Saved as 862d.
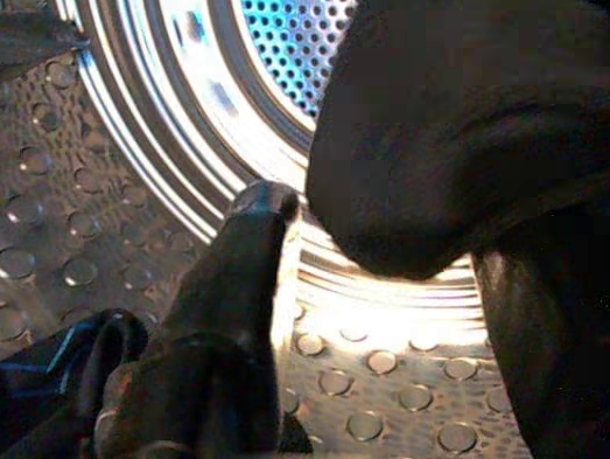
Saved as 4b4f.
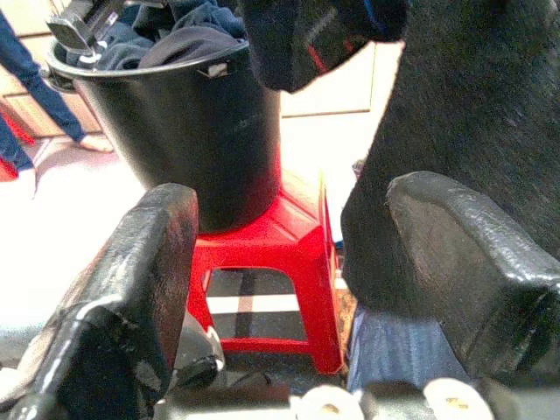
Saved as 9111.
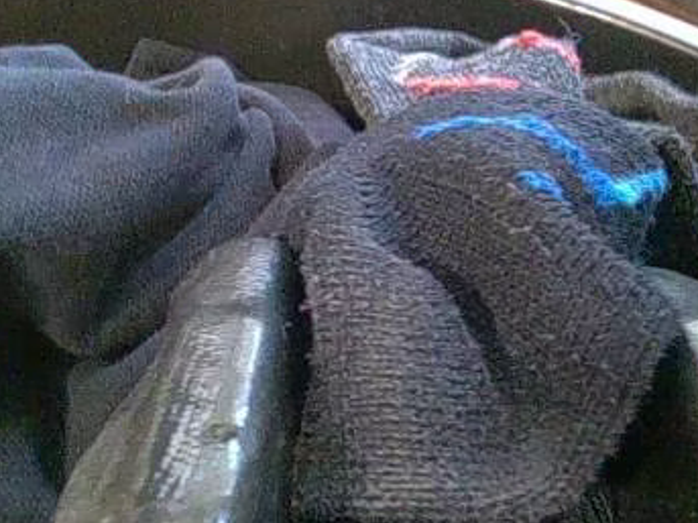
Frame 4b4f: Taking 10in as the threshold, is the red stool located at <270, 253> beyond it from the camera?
yes
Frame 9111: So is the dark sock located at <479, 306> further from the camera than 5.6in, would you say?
no
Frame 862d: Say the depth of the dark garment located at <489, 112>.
It's roughly 2.2in from the lens.
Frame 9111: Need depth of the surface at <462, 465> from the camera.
Somewhere near 2.7in.
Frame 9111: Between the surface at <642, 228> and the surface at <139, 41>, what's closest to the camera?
Looks like the surface at <642, 228>.
